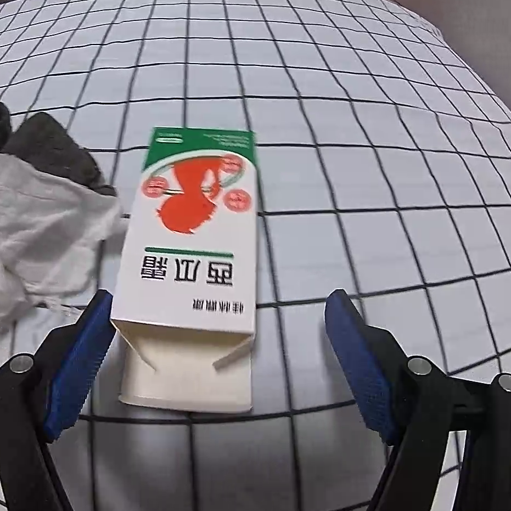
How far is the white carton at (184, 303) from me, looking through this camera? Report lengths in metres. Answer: 0.11 m
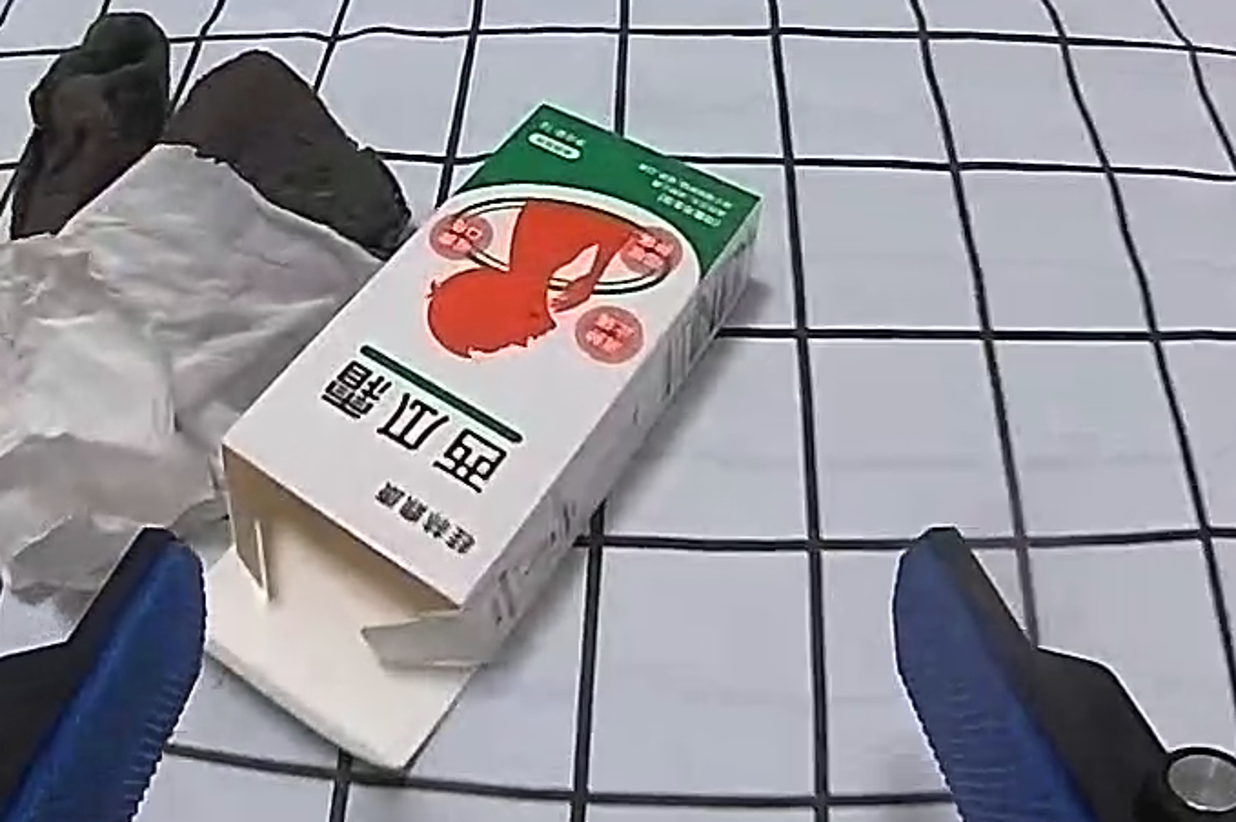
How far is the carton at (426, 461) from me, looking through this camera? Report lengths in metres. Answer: 0.18 m
